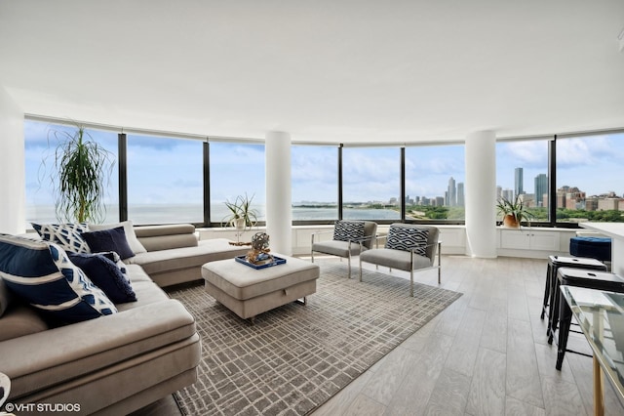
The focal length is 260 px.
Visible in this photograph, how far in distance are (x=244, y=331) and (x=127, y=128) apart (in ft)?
14.7

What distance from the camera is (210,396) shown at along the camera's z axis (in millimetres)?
1580

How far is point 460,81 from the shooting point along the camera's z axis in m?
2.90

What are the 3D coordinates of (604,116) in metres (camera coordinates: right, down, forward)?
(4.60, -1.44, 4.07)

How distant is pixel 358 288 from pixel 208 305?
188 cm

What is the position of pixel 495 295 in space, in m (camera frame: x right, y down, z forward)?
(2.30, 1.09, 3.23)

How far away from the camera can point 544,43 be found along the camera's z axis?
2.16 metres

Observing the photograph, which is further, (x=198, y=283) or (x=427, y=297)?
(x=198, y=283)

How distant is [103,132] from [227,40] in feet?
13.0

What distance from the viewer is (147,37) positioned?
6.84 ft

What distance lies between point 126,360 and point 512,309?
348cm

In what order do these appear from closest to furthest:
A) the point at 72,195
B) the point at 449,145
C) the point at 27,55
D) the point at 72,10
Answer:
the point at 72,10 → the point at 27,55 → the point at 72,195 → the point at 449,145

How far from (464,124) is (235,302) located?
15.5 ft

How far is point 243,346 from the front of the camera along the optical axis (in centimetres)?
212

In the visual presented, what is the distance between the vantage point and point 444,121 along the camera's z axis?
4.43 meters

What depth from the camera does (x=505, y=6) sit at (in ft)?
5.73

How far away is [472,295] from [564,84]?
2.67m

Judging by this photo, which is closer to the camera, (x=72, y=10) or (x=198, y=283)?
(x=72, y=10)

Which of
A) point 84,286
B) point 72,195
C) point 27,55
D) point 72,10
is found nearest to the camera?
point 84,286

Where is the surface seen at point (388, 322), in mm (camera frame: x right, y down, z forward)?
(743, 1112, 2506)

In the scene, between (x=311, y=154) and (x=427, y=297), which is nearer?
(x=427, y=297)

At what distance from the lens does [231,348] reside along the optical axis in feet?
6.86

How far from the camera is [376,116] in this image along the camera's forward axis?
4.13 meters
